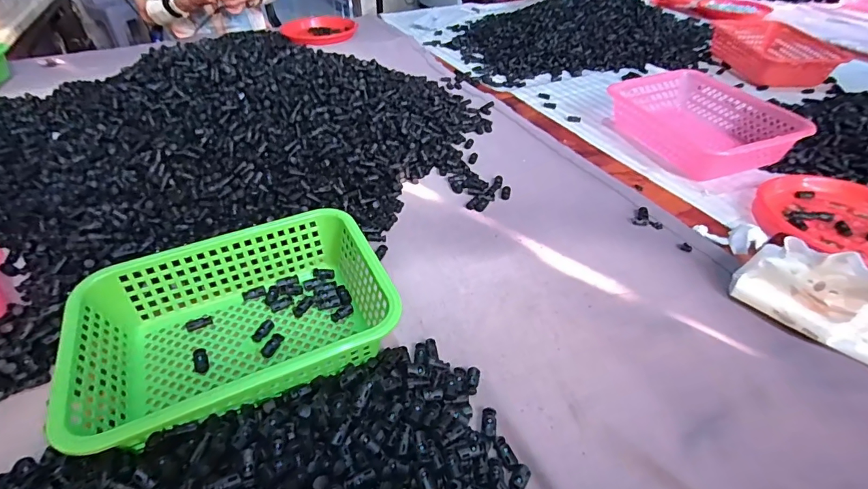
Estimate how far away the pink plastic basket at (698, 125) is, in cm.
83.1
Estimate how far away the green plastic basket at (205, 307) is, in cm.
46.2
